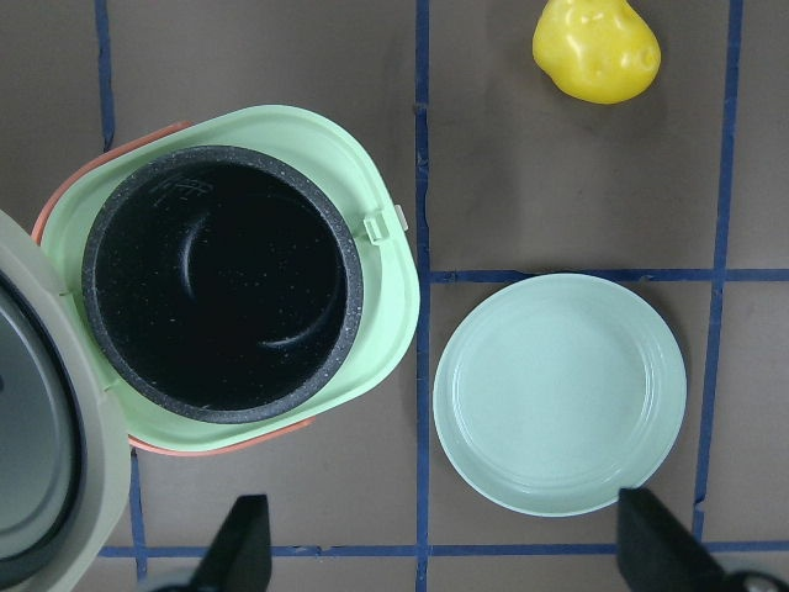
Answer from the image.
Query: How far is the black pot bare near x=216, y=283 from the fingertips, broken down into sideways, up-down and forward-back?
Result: The move is 14.3 cm left, 4.4 cm up and 25.7 cm forward.
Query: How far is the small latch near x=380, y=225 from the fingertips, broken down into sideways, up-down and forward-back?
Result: The move is 2.1 cm left, 8.2 cm up and 13.9 cm forward.
